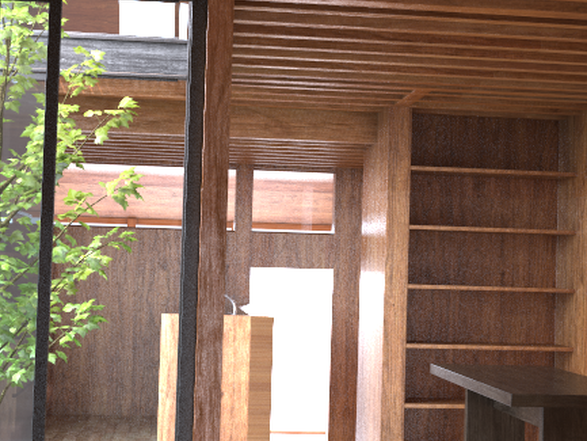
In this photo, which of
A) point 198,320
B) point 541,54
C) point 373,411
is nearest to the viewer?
point 198,320

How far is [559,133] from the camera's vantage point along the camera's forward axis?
26.9 feet

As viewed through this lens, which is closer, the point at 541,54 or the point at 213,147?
the point at 213,147

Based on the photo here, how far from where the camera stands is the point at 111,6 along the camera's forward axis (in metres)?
6.72

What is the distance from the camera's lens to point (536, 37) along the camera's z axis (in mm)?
5311

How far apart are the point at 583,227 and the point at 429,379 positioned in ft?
4.74

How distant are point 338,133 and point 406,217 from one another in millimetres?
822

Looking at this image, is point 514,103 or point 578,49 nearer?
point 578,49

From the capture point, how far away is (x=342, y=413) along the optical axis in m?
10.1

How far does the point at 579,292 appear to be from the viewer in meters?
7.67

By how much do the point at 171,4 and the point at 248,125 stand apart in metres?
1.44

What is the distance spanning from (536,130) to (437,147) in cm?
70

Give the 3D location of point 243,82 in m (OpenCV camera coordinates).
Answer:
(-0.29, -0.80, 6.99)

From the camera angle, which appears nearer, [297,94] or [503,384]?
[503,384]

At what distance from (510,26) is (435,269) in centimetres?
301

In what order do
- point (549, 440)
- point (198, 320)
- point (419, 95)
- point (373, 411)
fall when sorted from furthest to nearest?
point (373, 411)
point (419, 95)
point (549, 440)
point (198, 320)

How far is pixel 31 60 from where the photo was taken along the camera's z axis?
466 cm

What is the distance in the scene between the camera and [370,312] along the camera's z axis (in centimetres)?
811

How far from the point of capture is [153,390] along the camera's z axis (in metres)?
9.95

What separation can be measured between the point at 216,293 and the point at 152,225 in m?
5.52

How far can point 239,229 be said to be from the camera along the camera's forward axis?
1006cm

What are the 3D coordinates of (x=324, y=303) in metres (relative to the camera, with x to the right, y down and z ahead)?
(0.32, 0.85, 12.33)

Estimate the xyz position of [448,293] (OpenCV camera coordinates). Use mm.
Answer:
(1042, 493, 8066)
